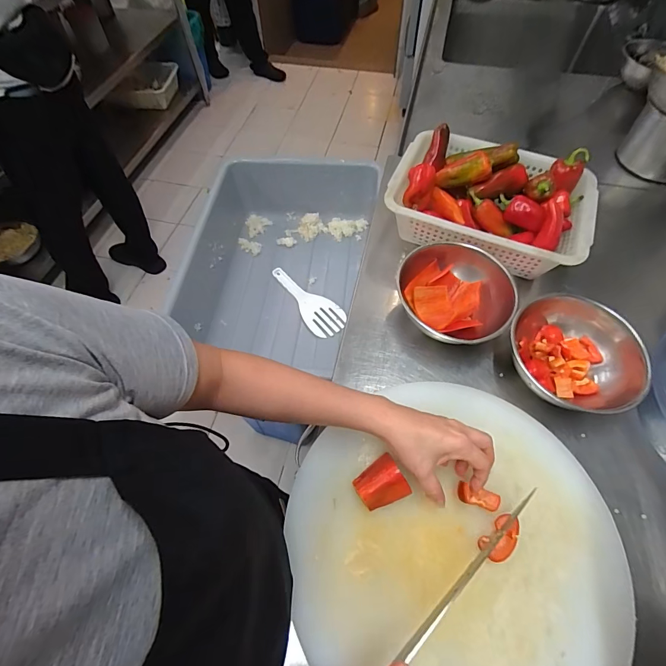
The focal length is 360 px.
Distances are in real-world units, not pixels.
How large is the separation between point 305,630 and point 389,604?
87mm

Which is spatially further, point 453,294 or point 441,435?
point 453,294

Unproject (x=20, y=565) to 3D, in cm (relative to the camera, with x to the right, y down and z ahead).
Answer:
(-13.2, 9.8, 15.4)

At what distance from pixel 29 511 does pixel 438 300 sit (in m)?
0.529

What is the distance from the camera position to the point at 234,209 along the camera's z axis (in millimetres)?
1001

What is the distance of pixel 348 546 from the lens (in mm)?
405

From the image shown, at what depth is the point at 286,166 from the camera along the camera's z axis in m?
0.928

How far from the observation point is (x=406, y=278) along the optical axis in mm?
576

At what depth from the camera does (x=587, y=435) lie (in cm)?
48.5

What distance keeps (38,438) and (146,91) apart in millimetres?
2339

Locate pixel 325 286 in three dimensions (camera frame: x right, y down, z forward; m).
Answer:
(-0.019, -0.118, 0.931)

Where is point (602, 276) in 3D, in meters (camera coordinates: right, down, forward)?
(0.622, -0.131, 0.841)

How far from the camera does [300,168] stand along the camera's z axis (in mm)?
933

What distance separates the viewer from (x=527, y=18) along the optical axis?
1.287 metres

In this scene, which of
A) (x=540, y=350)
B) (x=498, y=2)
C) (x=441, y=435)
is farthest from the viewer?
(x=498, y=2)

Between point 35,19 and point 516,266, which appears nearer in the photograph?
point 516,266

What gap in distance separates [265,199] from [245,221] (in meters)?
0.084

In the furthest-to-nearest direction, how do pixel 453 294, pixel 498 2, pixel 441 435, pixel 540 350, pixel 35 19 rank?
1. pixel 498 2
2. pixel 35 19
3. pixel 453 294
4. pixel 540 350
5. pixel 441 435

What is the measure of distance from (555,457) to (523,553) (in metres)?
0.118

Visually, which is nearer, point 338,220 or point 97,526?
point 97,526

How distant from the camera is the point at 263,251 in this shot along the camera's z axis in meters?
0.995

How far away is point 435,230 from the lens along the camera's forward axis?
58.8 cm

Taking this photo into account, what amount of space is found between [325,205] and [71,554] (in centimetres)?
97.5
